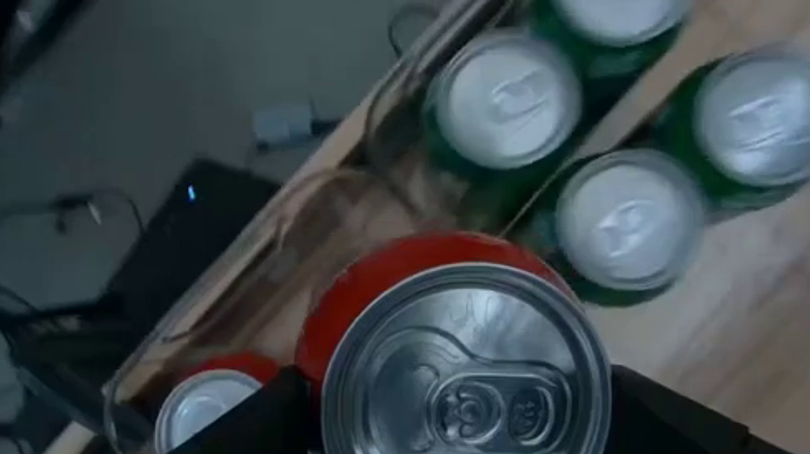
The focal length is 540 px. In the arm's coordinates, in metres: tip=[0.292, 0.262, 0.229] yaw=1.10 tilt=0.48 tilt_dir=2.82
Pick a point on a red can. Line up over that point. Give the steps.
Red can: pixel (465, 410)
Where the gripper would land: (439, 395)
Gap right in the image: about 0.004 m
Gap up in the image: about -0.002 m
Image right, in the arm's axes = (cos(yaw), sin(yaw)) = (cos(1.10), sin(1.10)) = (0.454, 0.891)
Image up, in the arm's axes = (-sin(yaw), cos(yaw)) = (-0.891, 0.454)
Move = gap right * image right + gap up * image up = 0.004 * (0.454, 0.891) + (-0.002) * (-0.891, 0.454) = (0.004, 0.003) m
Goal = tip + move = (0.292, 0.262) + (0.004, 0.003) = (0.296, 0.265) m
Distance to move = sqrt(0.004^2 + 0.003^2) = 0.005 m
Lined up to begin with (within 0.02 m)? 0.005 < 0.02, so yes
